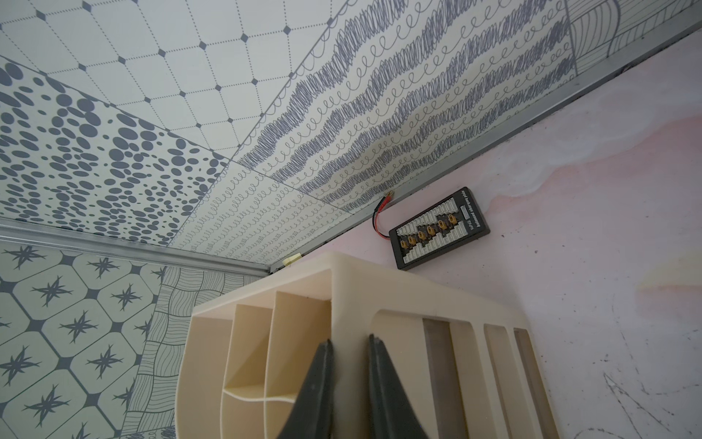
Q: What would the black connector board @ (452, 223) measure tip to tip (inches)? No need to be exact.
A: 6 in
Q: Does the black connector board @ (452, 223) stretch wider than 1.9 in?
A: yes
Q: What depth would a depth sensor at the camera report for the black connector board @ (452, 223) (inches)? No need to be exact.
A: 14 in
